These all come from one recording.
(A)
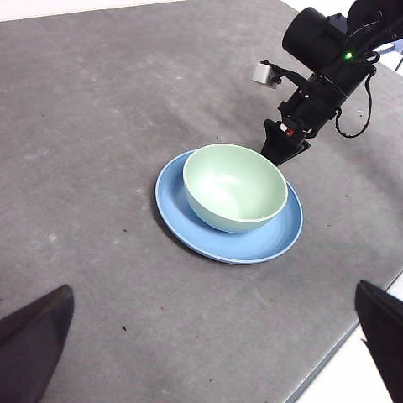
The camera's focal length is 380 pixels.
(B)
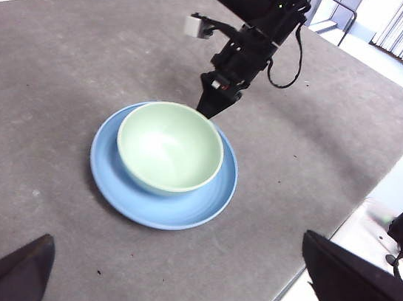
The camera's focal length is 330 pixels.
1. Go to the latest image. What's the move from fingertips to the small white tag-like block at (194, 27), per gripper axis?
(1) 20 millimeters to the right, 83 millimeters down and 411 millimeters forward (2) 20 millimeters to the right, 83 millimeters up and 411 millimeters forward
2
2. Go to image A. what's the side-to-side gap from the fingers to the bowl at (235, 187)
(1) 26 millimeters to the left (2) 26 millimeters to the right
2
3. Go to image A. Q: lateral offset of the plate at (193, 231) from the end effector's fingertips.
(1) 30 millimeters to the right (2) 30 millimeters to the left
2
